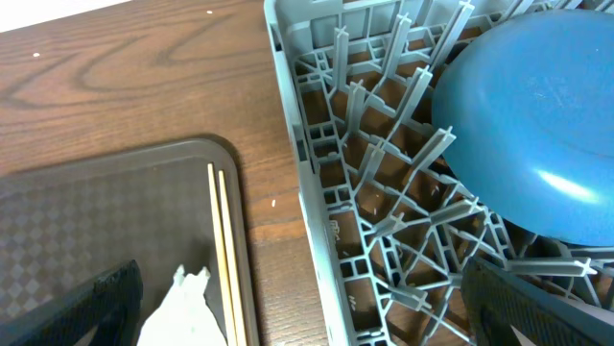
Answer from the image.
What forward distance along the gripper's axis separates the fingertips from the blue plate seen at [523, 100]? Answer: 0.149 m
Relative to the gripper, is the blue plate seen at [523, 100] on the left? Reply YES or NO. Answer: NO
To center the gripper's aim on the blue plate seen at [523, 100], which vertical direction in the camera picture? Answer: up
